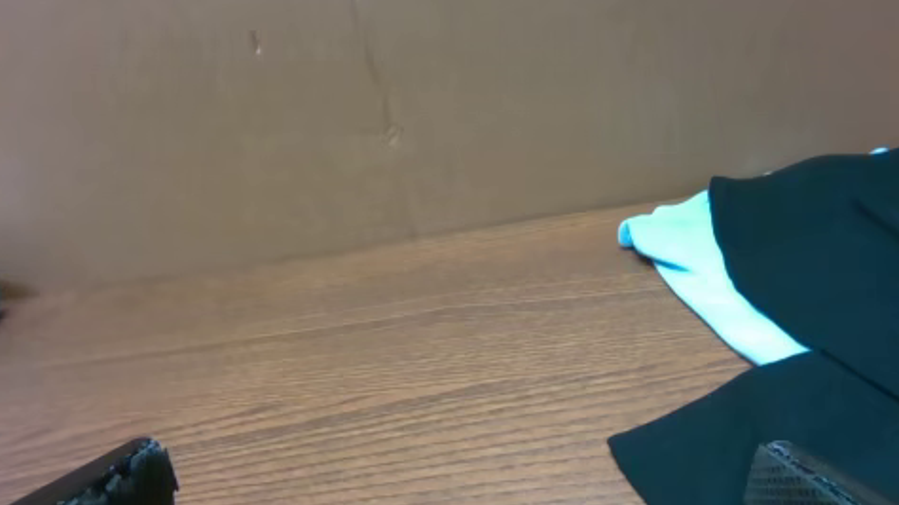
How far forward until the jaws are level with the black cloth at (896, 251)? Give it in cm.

about 29.0 centimetres

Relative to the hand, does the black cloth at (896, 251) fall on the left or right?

right

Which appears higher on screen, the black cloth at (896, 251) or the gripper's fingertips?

the black cloth at (896, 251)

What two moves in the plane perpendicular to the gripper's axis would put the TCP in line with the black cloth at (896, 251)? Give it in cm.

right by 28.2 centimetres and down by 9.5 centimetres

